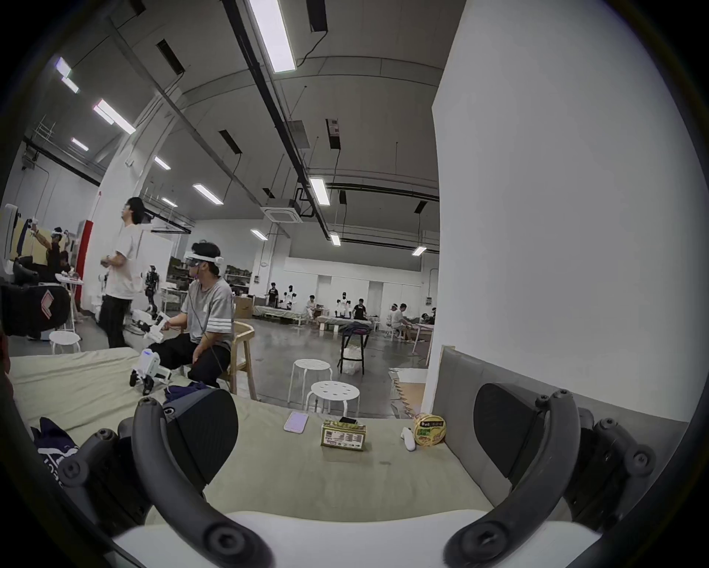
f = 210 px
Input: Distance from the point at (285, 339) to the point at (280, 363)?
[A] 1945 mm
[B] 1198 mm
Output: [A]
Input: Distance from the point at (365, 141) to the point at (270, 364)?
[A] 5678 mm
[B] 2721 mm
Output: [A]
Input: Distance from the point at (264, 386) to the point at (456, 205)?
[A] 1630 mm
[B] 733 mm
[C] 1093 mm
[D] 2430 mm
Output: [D]
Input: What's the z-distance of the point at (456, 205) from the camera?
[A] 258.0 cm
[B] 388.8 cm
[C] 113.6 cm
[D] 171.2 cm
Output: [C]
